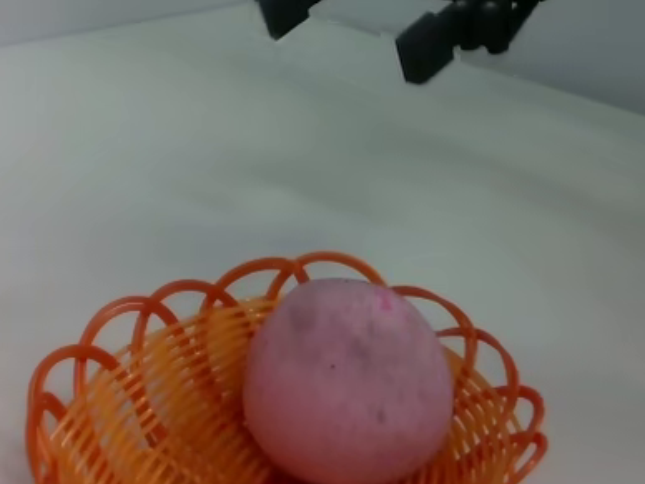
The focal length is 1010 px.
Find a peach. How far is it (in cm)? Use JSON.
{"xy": [349, 385], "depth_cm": 28.4}
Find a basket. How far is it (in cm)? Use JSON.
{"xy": [100, 413], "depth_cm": 28.3}
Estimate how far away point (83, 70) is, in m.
0.662
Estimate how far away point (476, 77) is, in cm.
84.6
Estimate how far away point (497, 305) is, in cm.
45.2
